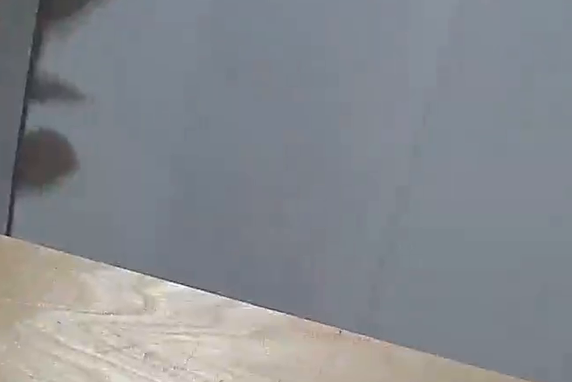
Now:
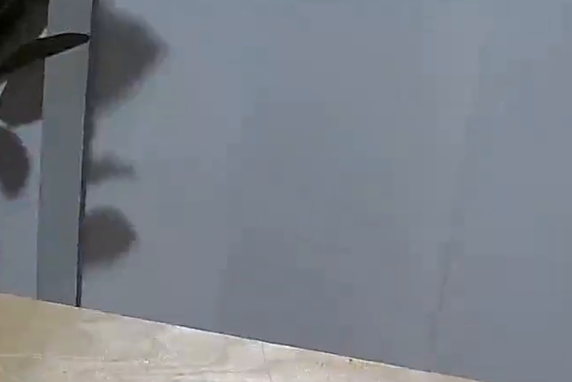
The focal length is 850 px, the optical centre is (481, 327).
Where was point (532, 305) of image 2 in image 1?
[474, 277]
